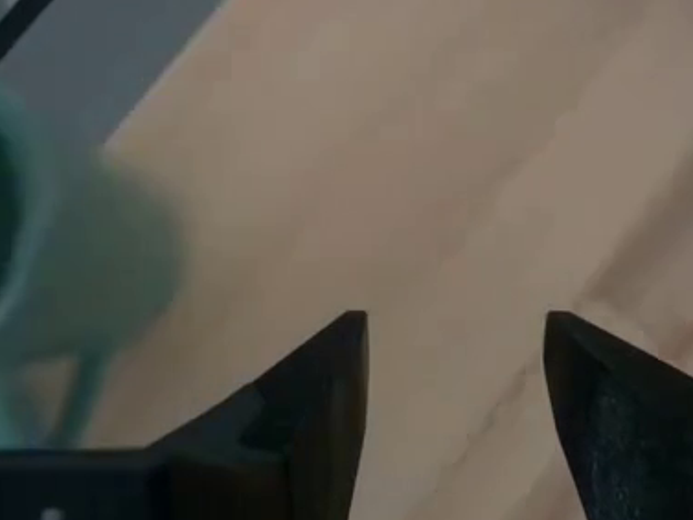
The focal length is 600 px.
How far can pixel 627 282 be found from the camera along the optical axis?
13.78 inches

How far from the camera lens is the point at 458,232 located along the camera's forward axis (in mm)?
227

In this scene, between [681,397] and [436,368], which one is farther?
[436,368]

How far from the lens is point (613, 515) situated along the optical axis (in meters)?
0.078

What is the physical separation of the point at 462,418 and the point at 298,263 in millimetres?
86

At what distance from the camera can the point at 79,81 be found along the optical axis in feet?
4.941

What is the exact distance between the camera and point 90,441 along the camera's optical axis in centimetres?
24.7

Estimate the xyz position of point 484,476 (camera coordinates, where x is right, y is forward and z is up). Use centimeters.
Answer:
(8.4, 35.5, -13.1)

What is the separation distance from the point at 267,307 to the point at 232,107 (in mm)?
84

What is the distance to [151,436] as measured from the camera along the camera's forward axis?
24.2 centimetres

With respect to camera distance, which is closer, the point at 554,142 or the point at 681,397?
the point at 681,397

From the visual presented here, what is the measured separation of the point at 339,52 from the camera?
24.4 centimetres

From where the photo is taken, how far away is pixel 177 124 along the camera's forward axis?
25.5cm

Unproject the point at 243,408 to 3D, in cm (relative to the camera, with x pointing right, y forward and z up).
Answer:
(-1.2, 7.1, -1.7)

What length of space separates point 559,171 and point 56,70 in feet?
5.192

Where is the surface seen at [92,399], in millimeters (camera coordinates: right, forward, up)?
(-99, 248, -55)

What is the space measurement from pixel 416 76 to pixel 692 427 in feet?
0.651

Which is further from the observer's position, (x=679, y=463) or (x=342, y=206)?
(x=342, y=206)

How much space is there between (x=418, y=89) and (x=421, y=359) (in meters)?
0.107

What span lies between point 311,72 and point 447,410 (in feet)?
0.477

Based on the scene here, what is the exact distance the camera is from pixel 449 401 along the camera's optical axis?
221 millimetres
